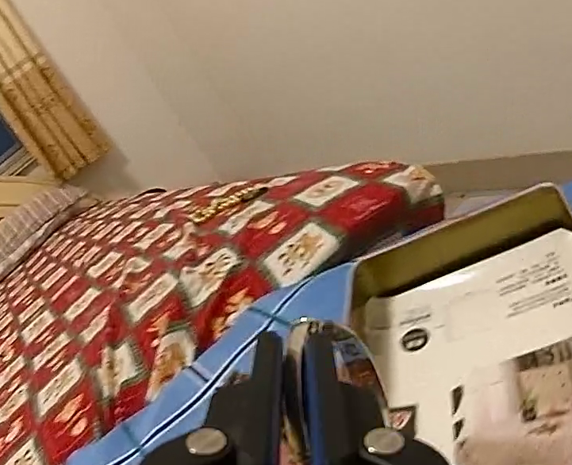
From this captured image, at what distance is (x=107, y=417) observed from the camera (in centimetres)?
42.6

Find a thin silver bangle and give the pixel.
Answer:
(364, 358)

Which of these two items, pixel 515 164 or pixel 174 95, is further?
pixel 174 95

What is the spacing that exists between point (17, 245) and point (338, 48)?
1386 mm

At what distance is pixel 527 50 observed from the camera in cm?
110.2

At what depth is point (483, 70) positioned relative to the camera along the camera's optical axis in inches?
48.59

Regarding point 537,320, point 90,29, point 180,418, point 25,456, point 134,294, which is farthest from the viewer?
point 90,29

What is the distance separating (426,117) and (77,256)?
3.662 feet

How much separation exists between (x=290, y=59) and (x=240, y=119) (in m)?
0.501

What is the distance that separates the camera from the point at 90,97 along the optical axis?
2.226m

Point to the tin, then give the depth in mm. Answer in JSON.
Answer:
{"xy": [507, 350], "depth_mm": 251}

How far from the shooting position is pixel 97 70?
2211mm

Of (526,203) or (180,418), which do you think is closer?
(526,203)

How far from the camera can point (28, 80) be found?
195.7 cm

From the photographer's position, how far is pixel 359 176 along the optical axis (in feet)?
2.148

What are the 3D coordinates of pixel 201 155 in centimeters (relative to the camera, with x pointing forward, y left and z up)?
(251.9, 44.3, 40.7)

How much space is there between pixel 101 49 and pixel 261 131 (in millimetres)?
954

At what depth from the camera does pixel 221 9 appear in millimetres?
1709

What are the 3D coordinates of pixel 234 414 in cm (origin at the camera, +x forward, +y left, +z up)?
(9.0, 1.0, -3.6)
